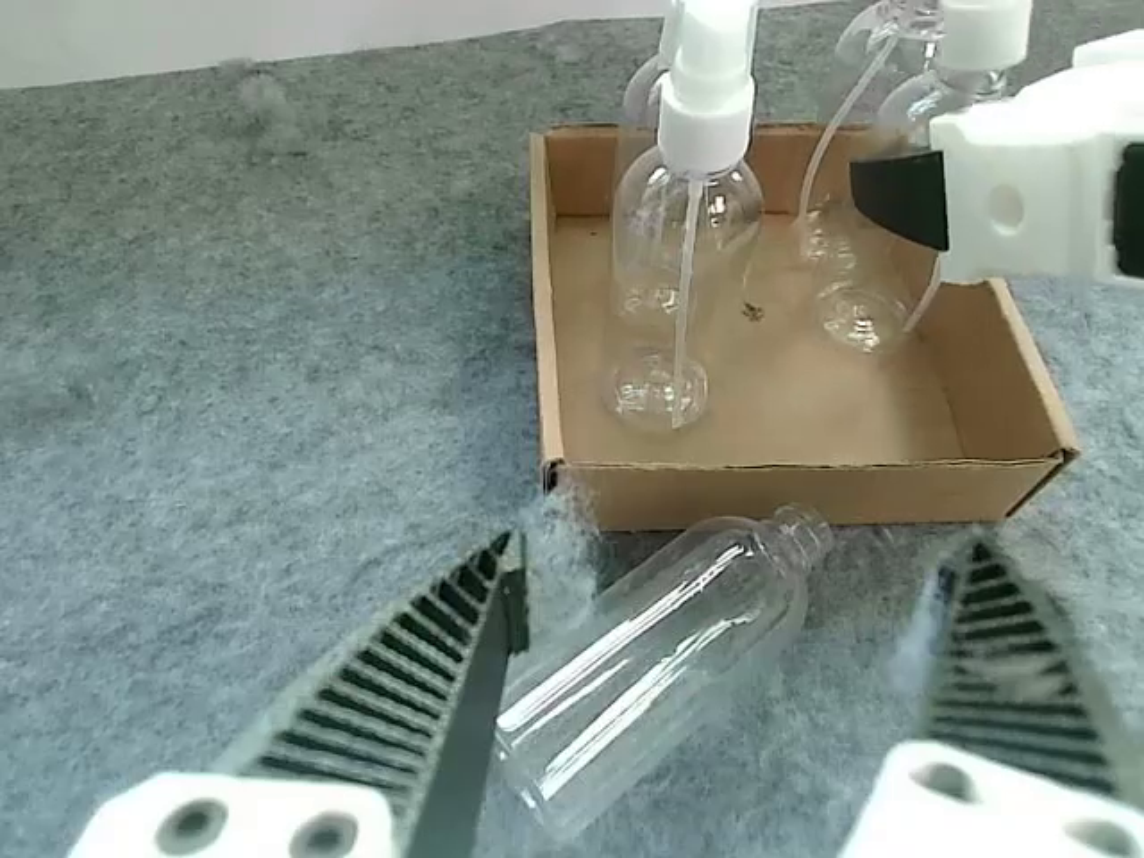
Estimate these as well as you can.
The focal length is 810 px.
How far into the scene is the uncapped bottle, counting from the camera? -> Approximately 23.3 cm
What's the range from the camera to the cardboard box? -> Approximately 24.2 cm
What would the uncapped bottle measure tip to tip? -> Approximately 12.6 cm
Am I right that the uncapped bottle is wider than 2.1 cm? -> Yep
